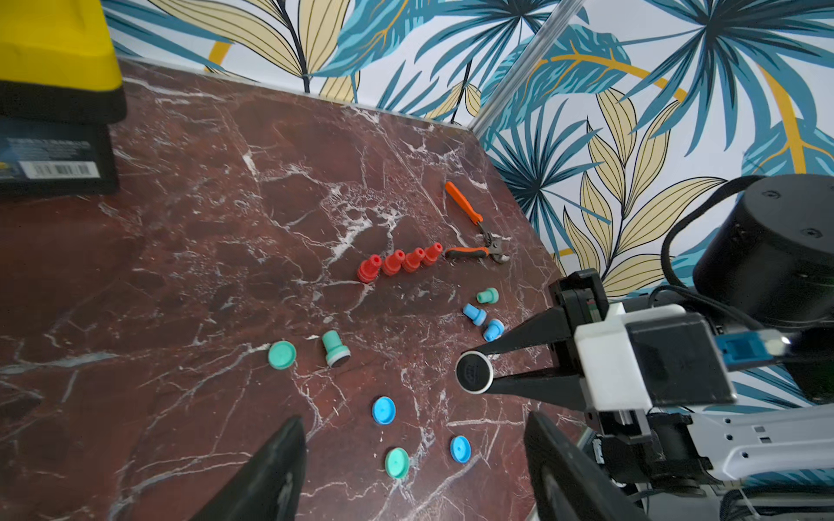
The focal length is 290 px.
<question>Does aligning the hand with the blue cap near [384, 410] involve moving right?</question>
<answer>no</answer>
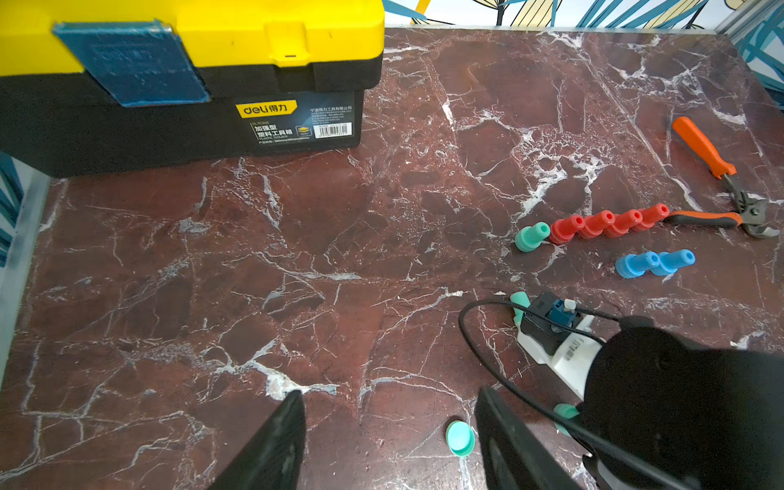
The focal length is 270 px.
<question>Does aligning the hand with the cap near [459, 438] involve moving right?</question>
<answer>yes</answer>
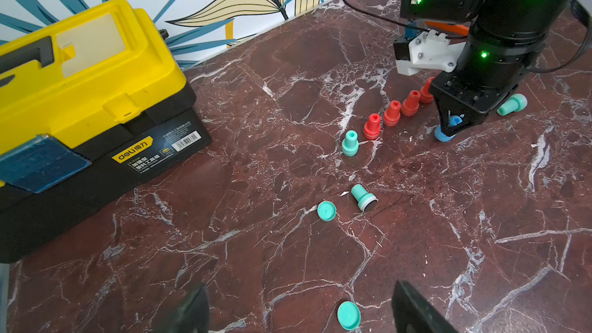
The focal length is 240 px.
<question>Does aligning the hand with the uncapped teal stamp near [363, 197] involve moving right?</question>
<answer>yes</answer>
